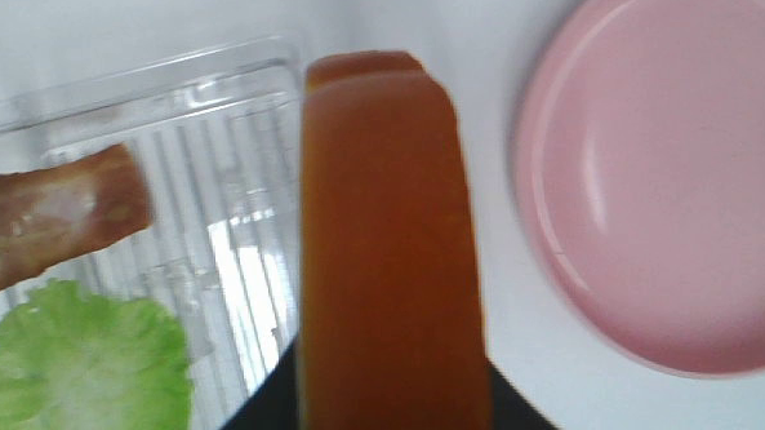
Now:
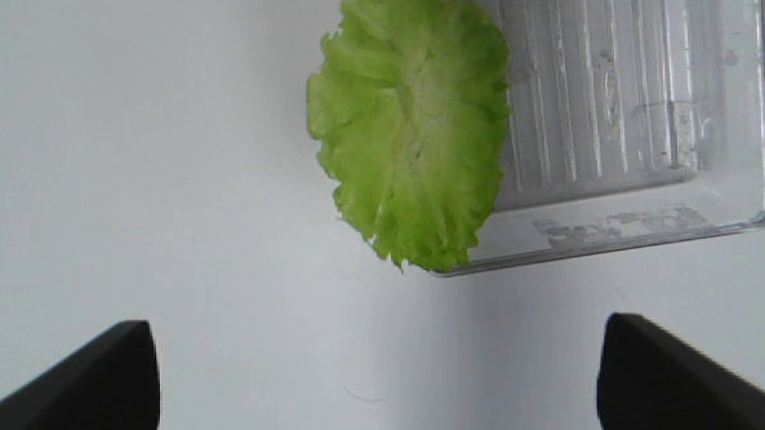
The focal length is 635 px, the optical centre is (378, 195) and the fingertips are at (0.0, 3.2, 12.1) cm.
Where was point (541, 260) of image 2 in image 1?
out of view
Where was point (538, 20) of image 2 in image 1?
[210, 307]
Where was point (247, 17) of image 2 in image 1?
out of view
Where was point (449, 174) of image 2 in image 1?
out of view
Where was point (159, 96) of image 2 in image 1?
out of view
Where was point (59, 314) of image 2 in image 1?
out of view
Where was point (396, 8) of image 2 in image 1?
[38, 342]
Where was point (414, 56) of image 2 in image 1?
[67, 374]
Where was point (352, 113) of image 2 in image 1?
out of view
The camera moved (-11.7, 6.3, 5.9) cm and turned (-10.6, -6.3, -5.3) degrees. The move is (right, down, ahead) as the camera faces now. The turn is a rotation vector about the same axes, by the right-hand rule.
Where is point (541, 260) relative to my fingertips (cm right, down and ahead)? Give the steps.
Match in image 1: out of view, so can't triangulate
Estimated depth ≈ 24.2 cm
Right of the camera = (x − centre x) × depth ÷ focal length = (541 − 378) × 24.2 ÷ 635 = 6.2 cm
Down from the camera = (y − centre y) × depth ÷ focal length = (260 − 195) × 24.2 ÷ 635 = 2.5 cm
Offset = (right, down, depth) − fingertips = (6.2, 2.5, 24.2) − (0.0, 3.2, 12.1) = (6.2, -0.7, 12.1) cm
Between the fingers? no
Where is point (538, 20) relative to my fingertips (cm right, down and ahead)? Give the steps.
Match in image 1: (210, 307)
Lens distortion: small
Corrected for the turn = (210, 307) rotated by (10.6, 6.3, 5.3) degrees = (281, 175)
Disparity in x = 281 − 538 = -257 px
Pixels from centre = 281 − 378 = -97 px
Depth = (focal length × move right − pixels from centre × move ahead) ÷ disparity = (635 × (-11.7) − (-97) × 5.9) ÷ (-257) = (-7429.5 − (-572.3)) ÷ (-257) = -6857.2 ÷ (-257) = 26.7 cm
Right of the camera = (x − centre x) × depth ÷ focal length = (538 − 378) × 26.7 ÷ 635 = 6.7 cm
Down from the camera = (y − centre y) × depth ÷ focal length = (20 − 195) × 26.7 ÷ 635 = -7.4 cm
Offset = (right, down, depth) − fingertips = (6.7, -7.4, 26.7) − (0.0, 3.2, 12.1) = (6.7, -10.6, 14.6) cm
Between the fingers? no
